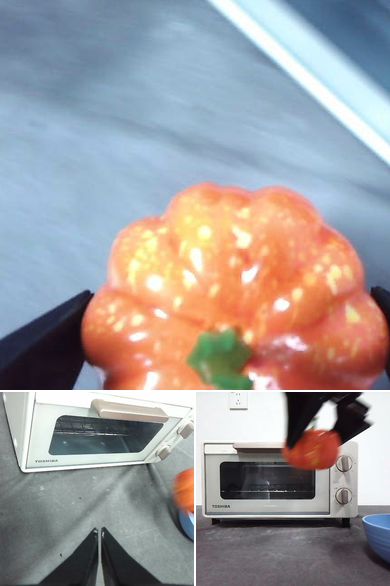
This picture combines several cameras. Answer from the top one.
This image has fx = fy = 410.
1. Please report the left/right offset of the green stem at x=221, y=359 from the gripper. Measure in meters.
0.003 m to the left.
